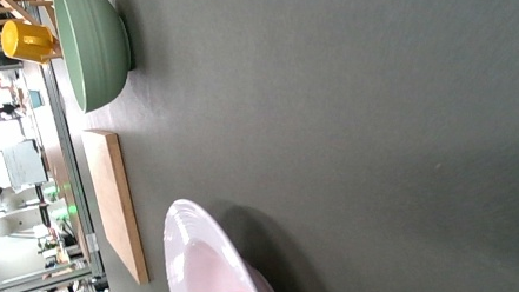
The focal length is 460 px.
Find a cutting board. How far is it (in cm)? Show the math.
Location: (115, 203)
Endpoints: (98, 130), (132, 276)
Size in the image = √((132 − 98)² + (276 − 130)²) = 150 px
Actual size ≈ 24.7 cm
Distance from the camera = focal length × actual size ÷ size in the image = 460 × 24.7 ÷ 150 = 75.7 cm
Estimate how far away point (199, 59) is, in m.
0.311
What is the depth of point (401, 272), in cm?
18.0
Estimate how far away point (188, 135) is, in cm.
37.1
